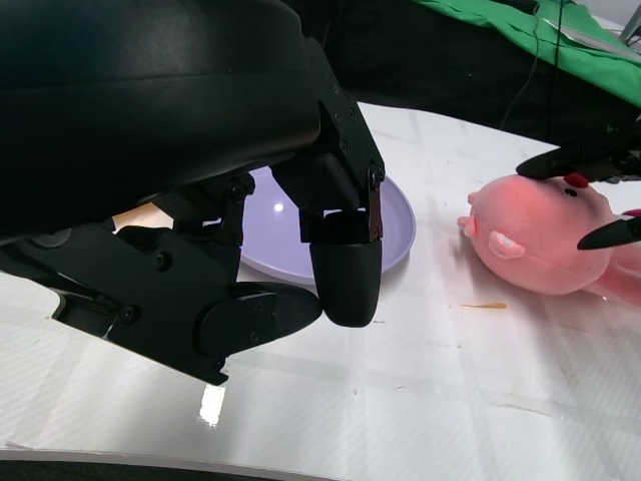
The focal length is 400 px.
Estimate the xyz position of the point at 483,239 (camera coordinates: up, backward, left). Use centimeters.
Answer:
(0.0, -33.4, -13.3)

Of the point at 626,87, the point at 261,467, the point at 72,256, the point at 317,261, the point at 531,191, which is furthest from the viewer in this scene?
the point at 626,87

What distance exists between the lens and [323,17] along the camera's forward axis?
71.1 cm

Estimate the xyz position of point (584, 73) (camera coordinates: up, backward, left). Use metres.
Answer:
(0.298, -0.701, -0.461)

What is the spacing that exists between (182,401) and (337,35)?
0.70 meters

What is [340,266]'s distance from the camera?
12.9cm

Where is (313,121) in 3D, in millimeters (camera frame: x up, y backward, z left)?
(23, -78, 2)

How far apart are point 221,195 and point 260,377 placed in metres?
0.15

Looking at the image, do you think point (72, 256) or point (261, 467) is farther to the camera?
point (261, 467)

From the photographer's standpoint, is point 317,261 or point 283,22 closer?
point 283,22

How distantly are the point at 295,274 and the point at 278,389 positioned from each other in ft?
0.28

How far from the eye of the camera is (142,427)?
20.8 cm

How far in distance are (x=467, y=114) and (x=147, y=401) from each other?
2.578 ft

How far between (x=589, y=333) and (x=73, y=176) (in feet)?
1.31

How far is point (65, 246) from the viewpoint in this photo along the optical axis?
0.07 meters

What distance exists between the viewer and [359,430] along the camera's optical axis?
23.5cm

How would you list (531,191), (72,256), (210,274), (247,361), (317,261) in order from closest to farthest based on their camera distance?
(72,256) < (210,274) < (317,261) < (247,361) < (531,191)

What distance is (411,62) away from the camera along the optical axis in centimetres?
75.4

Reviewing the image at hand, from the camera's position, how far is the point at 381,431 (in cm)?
23.8

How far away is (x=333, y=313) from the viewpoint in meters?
0.14

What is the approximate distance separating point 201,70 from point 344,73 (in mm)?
783

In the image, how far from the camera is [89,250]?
7.3cm

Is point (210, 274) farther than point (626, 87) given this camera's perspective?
No
